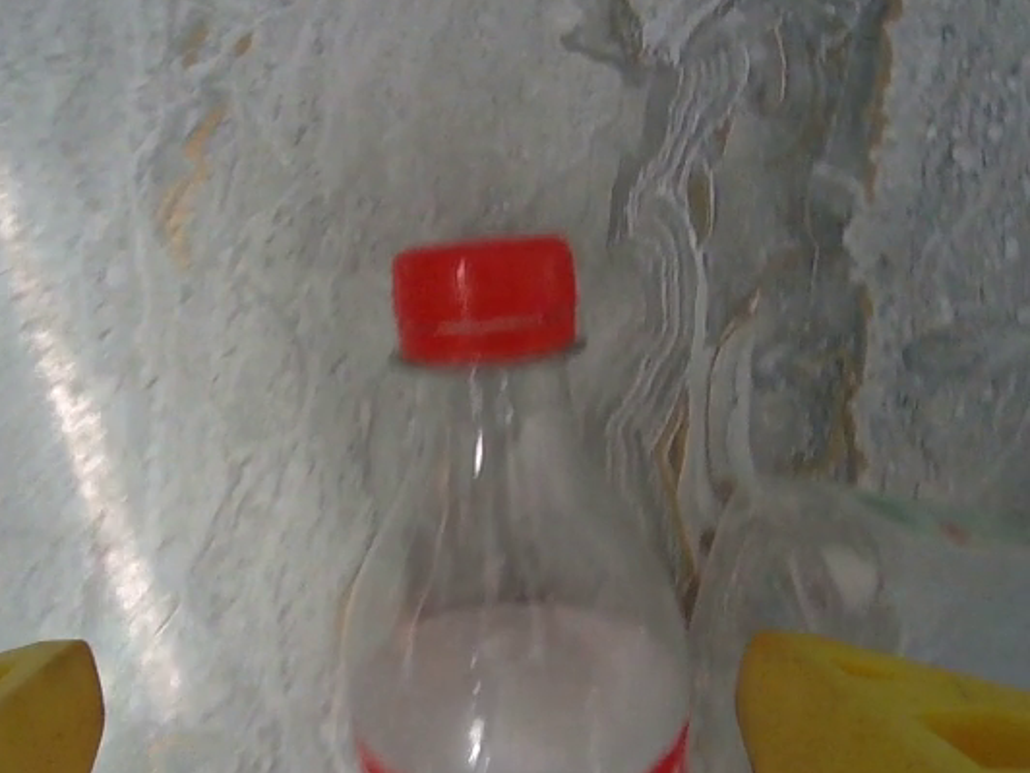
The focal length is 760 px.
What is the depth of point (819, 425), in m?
0.17
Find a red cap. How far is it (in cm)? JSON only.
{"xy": [494, 299], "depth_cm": 11.2}
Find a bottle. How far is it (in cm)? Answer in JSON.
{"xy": [515, 638], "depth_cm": 11.2}
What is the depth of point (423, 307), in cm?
11.7
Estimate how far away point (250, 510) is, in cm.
16.5
